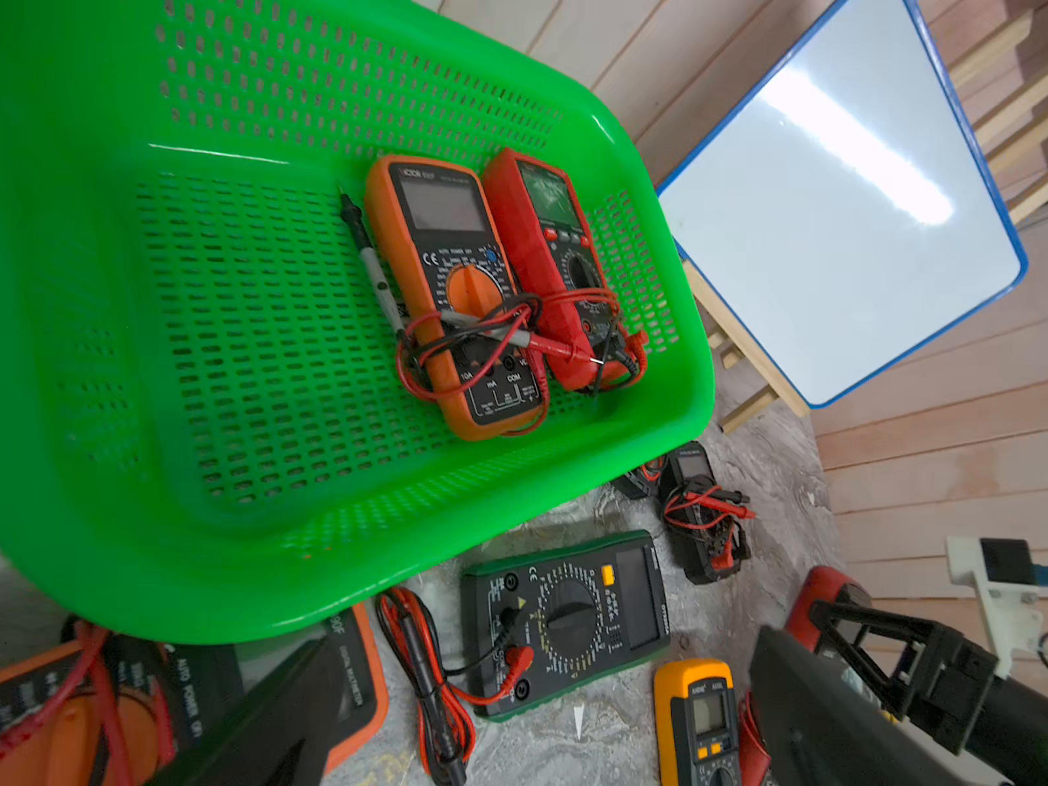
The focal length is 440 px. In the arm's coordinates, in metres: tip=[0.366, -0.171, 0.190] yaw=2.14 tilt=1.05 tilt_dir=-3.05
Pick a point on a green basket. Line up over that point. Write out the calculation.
Green basket: at (214, 476)
Where the gripper would land: (357, 630)
Gap right in the picture ≈ -0.064 m
Gap up in the picture ≈ 0.062 m
Picture right, in the arm's axes = (cos(yaw), sin(yaw)) = (cos(2.14), sin(2.14)) = (-0.539, 0.842)
Picture up, in the arm's axes = (-sin(yaw), cos(yaw)) = (-0.842, -0.539)
Move = gap right × picture right + gap up × picture up = -0.064 × (-0.539, 0.842) + 0.062 × (-0.842, -0.539) = (-0.018, -0.087) m
Goal = tip + move = (0.366, -0.171) + (-0.018, -0.087) = (0.348, -0.258) m
Distance to move = √((-0.018)² + (-0.087)²) = 0.089 m
Lined up before moving (within 0.02 m)? 0.089 ≥ 0.02, so no
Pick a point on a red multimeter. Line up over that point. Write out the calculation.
Red multimeter: at (542, 224)
Where the gripper would land: (357, 630)
Gap right in the picture ≈ 0.080 m
Gap up in the picture ≈ 0.241 m
Picture right, in the arm's axes = (cos(yaw), sin(yaw)) = (cos(2.14), sin(2.14)) = (-0.539, 0.842)
Picture up, in the arm's axes = (-sin(yaw), cos(yaw)) = (-0.842, -0.539)
Move = gap right × picture right + gap up × picture up = 0.080 × (-0.539, 0.842) + 0.241 × (-0.842, -0.539) = (-0.246, -0.063) m
Goal = tip + move = (0.366, -0.171) + (-0.246, -0.063) = (0.120, -0.234) m
Distance to move = √((-0.246)² + (-0.063)²) = 0.254 m
Lined up before moving (within 0.02 m)? 0.254 ≥ 0.02, so no
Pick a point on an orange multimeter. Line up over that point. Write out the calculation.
Orange multimeter: at (428, 214)
Where the gripper would land: (357, 630)
Gap right in the picture ≈ 0.004 m
Gap up in the picture ≈ 0.216 m
Picture right, in the arm's axes = (cos(yaw), sin(yaw)) = (cos(2.14), sin(2.14)) = (-0.539, 0.842)
Picture up, in the arm's axes = (-sin(yaw), cos(yaw)) = (-0.842, -0.539)
Move = gap right × picture right + gap up × picture up = 0.004 × (-0.539, 0.842) + 0.216 × (-0.842, -0.539) = (-0.184, -0.113) m
Goal = tip + move = (0.366, -0.171) + (-0.184, -0.113) = (0.182, -0.284) m
Distance to move = √((-0.184)² + (-0.113)²) = 0.216 m
Lined up before moving (within 0.02 m)? 0.216 ≥ 0.02, so no
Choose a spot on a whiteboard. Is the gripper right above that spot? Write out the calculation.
Whiteboard: at (834, 208)
Where the gripper would land: (357, 630)
Gap right in the picture ≈ 0.295 m
Gap up in the picture ≈ 0.293 m
Picture right, in the arm's axes = (cos(yaw), sin(yaw)) = (cos(2.14), sin(2.14)) = (-0.539, 0.842)
Picture up, in the arm's axes = (-sin(yaw), cos(yaw)) = (-0.842, -0.539)
Move = gap right × picture right + gap up × picture up = 0.295 × (-0.539, 0.842) + 0.293 × (-0.842, -0.539) = (-0.406, 0.090) m
Goal = tip + move = (0.366, -0.171) + (-0.406, 0.090) = (-0.040, -0.081) m
Distance to move = √((-0.406)² + 0.090²) = 0.416 m
Lined up (within 0.02 m)? 0.416 ≥ 0.02, so no
